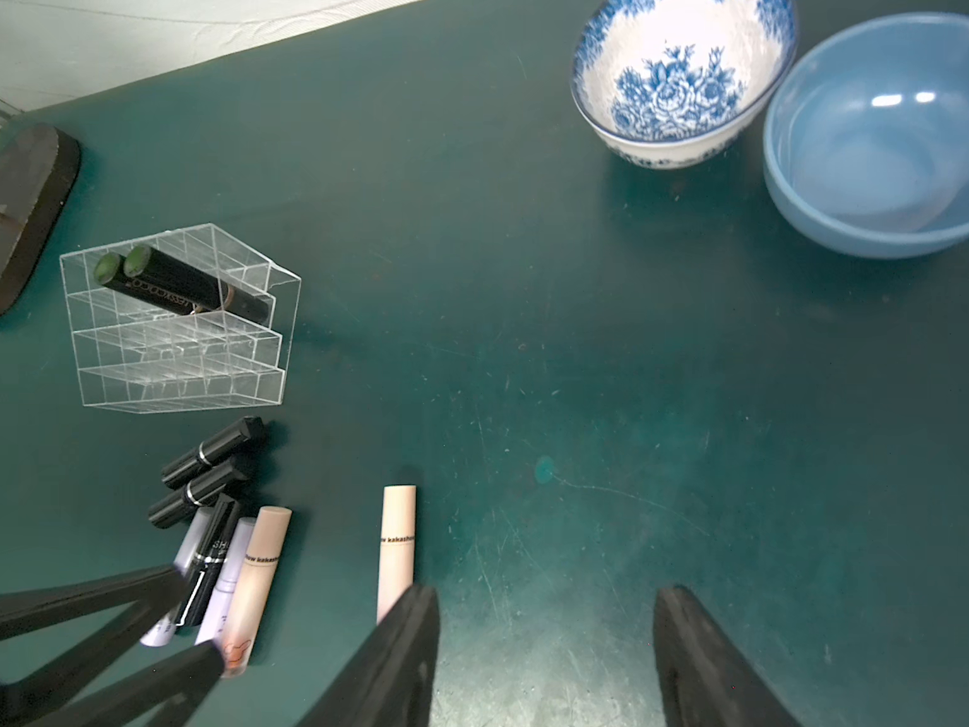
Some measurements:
- From the camera's view, to reach the blue-and-white bowl located at (681, 67), which way must the plain blue bowl located at (916, 124) travel horizontally?
- Left
- Which vertical image direction should the gripper follow to line up with the blue-and-white bowl located at (681, 67)?
- Up
